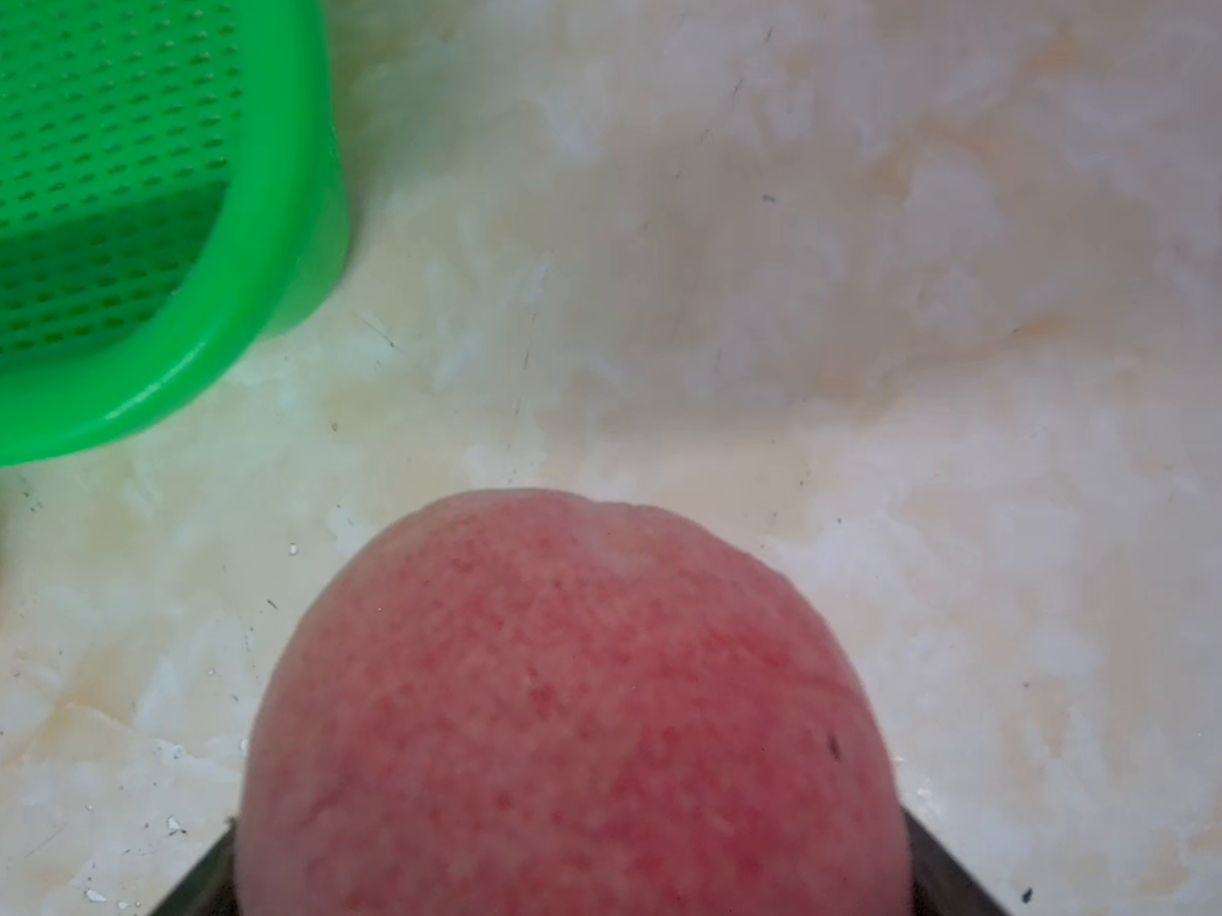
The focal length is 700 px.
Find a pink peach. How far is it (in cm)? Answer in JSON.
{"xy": [569, 763], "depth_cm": 6.1}
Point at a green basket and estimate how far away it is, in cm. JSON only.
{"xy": [295, 118], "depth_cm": 13.4}
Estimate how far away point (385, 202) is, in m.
0.22
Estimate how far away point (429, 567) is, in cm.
7.3
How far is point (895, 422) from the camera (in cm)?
20.3
